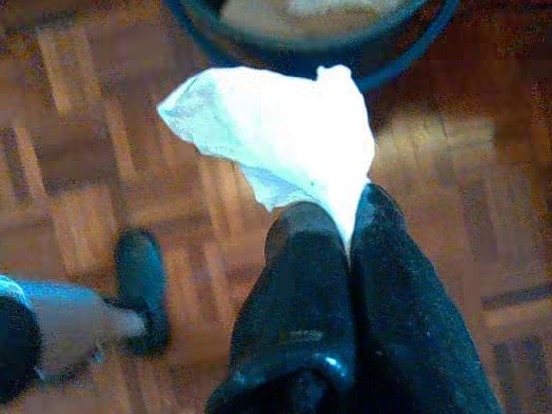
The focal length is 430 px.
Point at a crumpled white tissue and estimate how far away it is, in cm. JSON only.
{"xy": [275, 136], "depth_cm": 8.1}
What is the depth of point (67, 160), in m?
0.64
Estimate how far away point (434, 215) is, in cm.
60.4
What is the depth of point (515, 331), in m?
0.60
